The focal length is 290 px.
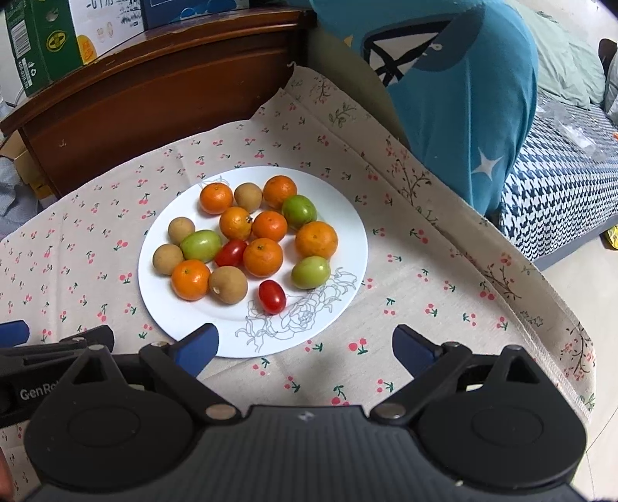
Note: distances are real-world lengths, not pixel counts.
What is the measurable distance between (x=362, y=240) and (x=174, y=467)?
0.226 meters

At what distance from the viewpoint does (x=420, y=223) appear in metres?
0.238

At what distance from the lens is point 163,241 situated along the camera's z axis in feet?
0.827

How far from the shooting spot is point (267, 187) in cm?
26.8

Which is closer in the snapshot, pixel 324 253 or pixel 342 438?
pixel 342 438

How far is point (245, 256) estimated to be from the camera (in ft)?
0.734

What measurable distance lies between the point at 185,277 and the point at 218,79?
0.297 m

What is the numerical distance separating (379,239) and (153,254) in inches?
8.01

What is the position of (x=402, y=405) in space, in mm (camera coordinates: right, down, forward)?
(22, 34, 58)

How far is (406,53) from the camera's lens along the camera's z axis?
0.173 metres

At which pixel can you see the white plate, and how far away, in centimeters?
(174, 320), 20.5 centimeters

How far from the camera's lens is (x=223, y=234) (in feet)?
0.807

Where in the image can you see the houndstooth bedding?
(557, 200)

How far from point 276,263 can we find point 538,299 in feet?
0.720

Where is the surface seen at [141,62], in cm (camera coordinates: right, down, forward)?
(-21.0, -25.3, 25.8)

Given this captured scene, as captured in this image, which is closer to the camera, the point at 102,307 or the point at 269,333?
the point at 269,333

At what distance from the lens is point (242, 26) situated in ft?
0.893

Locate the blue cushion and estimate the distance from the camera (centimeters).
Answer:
(463, 96), 14.5 centimeters

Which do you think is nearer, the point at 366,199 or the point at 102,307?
the point at 102,307

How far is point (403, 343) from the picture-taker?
0.396 ft
